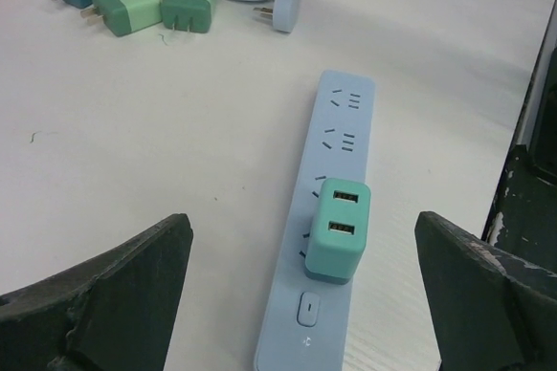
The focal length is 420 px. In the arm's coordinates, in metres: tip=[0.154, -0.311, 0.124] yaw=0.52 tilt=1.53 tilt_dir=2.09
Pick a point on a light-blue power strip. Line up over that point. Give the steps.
Light-blue power strip: pixel (300, 350)
Going straight down, the gripper lands at: (285, 304)
Gap right in the image ≈ 0.009 m
Gap up in the image ≈ -0.022 m
Image right, in the arm's axes = (cos(yaw), sin(yaw)) = (cos(0.52), sin(0.52)) = (0.868, 0.497)
Image up, in the arm's axes = (-sin(yaw), cos(yaw)) = (-0.497, 0.868)
Move = gap right · image right + gap up · image up = 0.009 · (0.868, 0.497) + (-0.022) · (-0.497, 0.868) = (0.019, -0.015) m
New position = tip + move = (0.154, -0.311) + (0.019, -0.015) = (0.173, -0.326) m
Length of the move = √(0.019² + (-0.015)²) = 0.024 m
Lined up to begin with (within 0.02 m)? 0.024 ≥ 0.02, so no
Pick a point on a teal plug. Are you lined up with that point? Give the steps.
Teal plug: pixel (337, 240)
Going straight down, the gripper lands at: (285, 304)
Gap right in the image ≈ 0.021 m
Gap up in the image ≈ 0.014 m
Image right, in the arm's axes = (cos(yaw), sin(yaw)) = (cos(0.52), sin(0.52)) = (0.868, 0.497)
Image up, in the arm's axes = (-sin(yaw), cos(yaw)) = (-0.497, 0.868)
Move = gap right · image right + gap up · image up = 0.021 · (0.868, 0.497) + 0.014 · (-0.497, 0.868) = (0.011, 0.023) m
New position = tip + move = (0.154, -0.311) + (0.011, 0.023) = (0.165, -0.288) m
Length of the move = √(0.011² + 0.023²) = 0.025 m
Lined up (within 0.02 m)? 0.025 ≥ 0.02, so no
